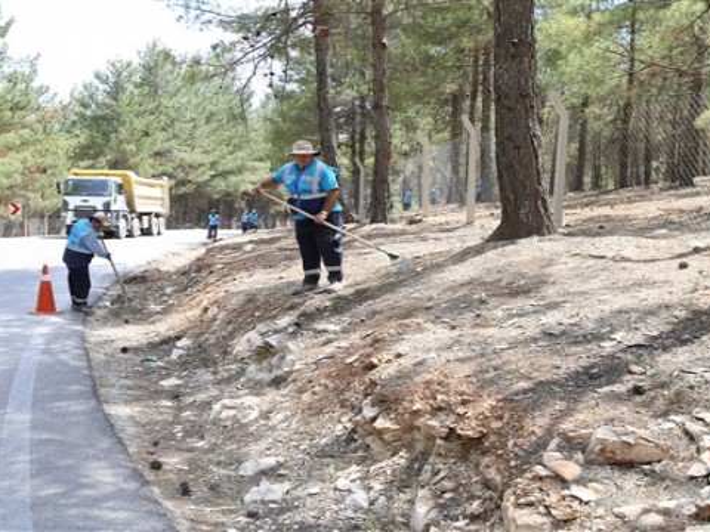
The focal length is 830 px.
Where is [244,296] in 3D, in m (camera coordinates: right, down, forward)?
(-1.28, 0.35, 9.63)

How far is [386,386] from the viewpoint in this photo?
513 centimetres

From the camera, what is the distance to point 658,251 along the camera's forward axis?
7.64 meters

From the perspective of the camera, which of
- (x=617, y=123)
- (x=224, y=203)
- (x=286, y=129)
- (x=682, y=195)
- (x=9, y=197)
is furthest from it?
(x=224, y=203)

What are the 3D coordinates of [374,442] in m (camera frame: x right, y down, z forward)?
(0.11, 1.00, 4.69)

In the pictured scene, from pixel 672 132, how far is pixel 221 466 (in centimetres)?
1083

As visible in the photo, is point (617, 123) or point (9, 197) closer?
point (617, 123)

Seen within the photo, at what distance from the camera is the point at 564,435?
381 centimetres

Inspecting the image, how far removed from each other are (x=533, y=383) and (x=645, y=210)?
9622 millimetres

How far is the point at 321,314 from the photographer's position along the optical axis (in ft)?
25.4

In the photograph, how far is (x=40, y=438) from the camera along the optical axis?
5135 mm

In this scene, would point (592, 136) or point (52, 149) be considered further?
point (52, 149)

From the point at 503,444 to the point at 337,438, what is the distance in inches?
50.8

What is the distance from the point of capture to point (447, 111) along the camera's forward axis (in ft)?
98.8

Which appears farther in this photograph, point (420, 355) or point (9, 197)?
point (9, 197)

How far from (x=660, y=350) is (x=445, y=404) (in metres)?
1.21

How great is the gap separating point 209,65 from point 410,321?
36.4 feet

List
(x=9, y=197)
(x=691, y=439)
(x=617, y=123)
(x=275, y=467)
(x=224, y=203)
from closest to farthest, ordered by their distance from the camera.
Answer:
(x=691, y=439)
(x=275, y=467)
(x=617, y=123)
(x=9, y=197)
(x=224, y=203)

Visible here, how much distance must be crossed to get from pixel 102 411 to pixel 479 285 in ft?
10.7

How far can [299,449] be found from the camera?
5.01 meters

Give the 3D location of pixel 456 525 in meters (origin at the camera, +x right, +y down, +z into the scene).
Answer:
(0.44, 1.14, 3.68)

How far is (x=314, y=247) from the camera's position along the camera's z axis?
8740 millimetres

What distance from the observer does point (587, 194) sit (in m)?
26.7
